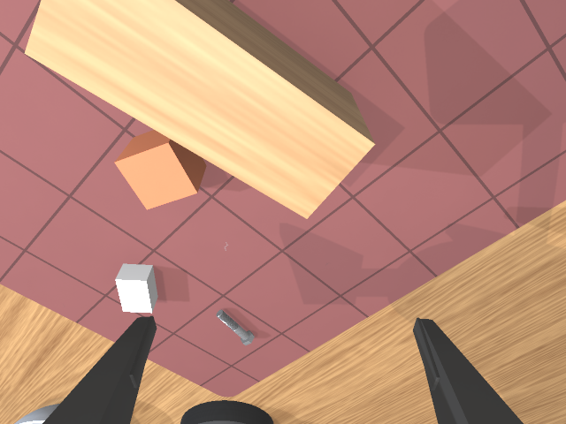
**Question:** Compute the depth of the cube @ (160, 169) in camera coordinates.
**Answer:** approximately 18.4 centimetres

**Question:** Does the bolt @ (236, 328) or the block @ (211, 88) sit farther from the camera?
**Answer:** the bolt

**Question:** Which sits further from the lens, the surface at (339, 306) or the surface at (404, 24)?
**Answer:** the surface at (339, 306)

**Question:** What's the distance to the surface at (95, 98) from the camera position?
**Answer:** approximately 19.4 centimetres

